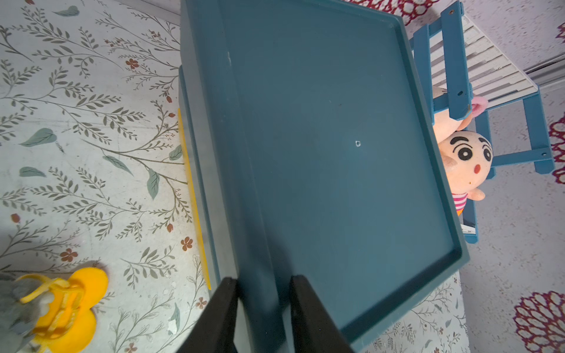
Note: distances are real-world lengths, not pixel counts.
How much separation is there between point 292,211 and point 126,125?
277 millimetres

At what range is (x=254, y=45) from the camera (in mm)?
112

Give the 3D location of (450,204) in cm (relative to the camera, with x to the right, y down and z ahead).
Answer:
(14.9, 2.3, 16.1)

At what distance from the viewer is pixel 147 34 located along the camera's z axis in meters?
0.300

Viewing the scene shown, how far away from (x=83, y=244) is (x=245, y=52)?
0.908 ft

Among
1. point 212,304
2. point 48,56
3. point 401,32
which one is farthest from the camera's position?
point 48,56

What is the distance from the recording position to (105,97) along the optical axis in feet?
0.867

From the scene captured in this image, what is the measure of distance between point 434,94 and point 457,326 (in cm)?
57.6

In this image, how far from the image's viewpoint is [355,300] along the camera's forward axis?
111mm

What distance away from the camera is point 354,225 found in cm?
12.0

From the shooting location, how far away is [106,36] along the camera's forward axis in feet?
0.907

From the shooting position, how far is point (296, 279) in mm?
92

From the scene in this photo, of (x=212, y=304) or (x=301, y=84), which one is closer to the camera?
(x=212, y=304)

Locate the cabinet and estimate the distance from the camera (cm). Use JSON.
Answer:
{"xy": [336, 153], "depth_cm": 12.4}

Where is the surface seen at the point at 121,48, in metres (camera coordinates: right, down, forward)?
(-0.210, -0.169, 0.281)

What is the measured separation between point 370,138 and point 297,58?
2.83 inches

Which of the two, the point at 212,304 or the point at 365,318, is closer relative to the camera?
the point at 212,304

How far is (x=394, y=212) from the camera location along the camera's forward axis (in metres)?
0.138
